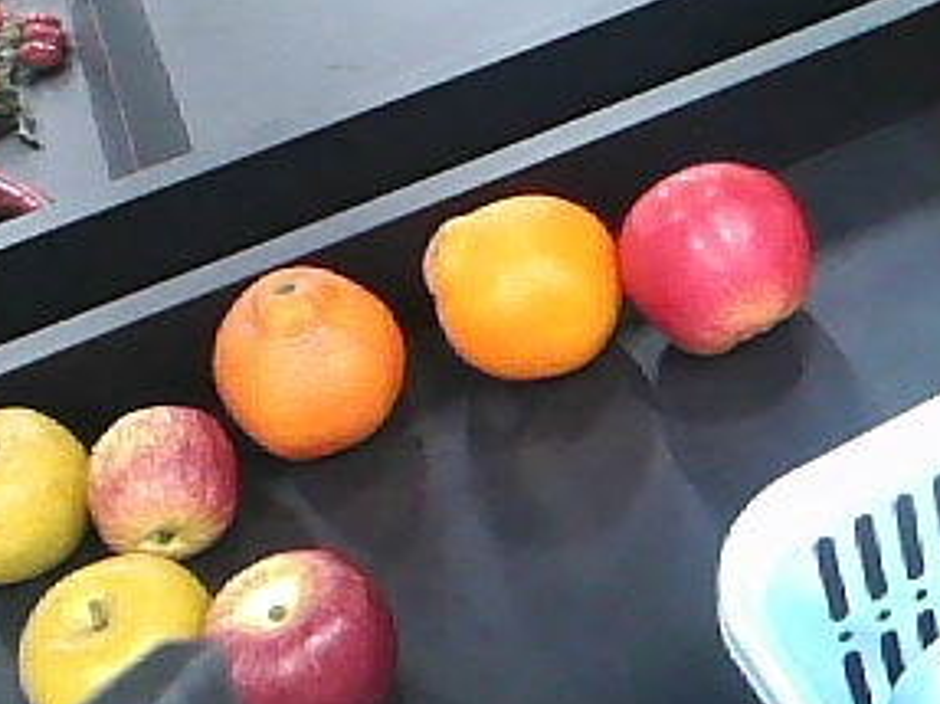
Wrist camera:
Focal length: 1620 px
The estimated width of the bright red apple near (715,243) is 9.3 cm.
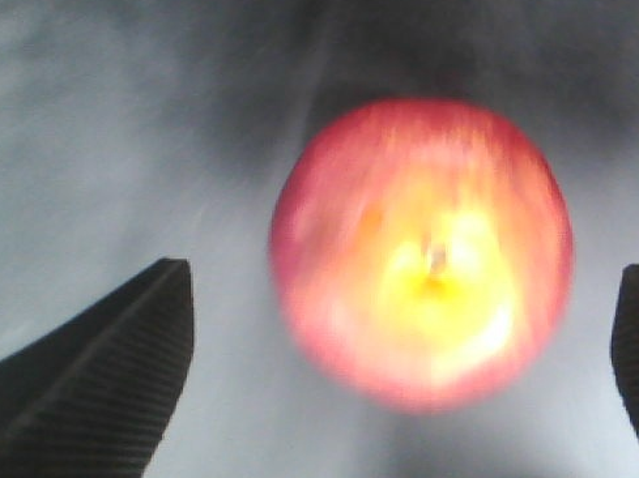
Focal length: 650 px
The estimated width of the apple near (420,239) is 7.9 cm.
